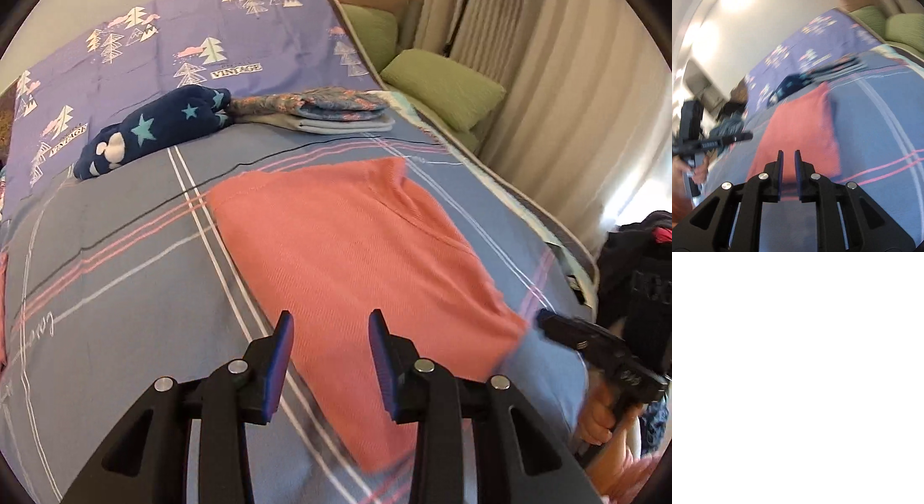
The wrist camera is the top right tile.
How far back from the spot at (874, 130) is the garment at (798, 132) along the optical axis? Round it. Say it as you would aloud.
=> seven centimetres
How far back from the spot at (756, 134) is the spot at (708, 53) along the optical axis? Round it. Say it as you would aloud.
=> ninety-one centimetres
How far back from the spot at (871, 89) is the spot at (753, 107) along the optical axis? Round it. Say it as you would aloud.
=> one hundred centimetres
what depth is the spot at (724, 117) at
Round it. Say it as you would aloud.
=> one hundred thirty-seven centimetres
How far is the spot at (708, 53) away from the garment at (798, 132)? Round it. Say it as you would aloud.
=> two hundred thirty-one centimetres
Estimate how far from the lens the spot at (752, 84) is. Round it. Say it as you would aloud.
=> one hundred thirty-nine centimetres
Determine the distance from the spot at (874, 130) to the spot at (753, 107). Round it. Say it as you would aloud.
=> one hundred twenty-seven centimetres
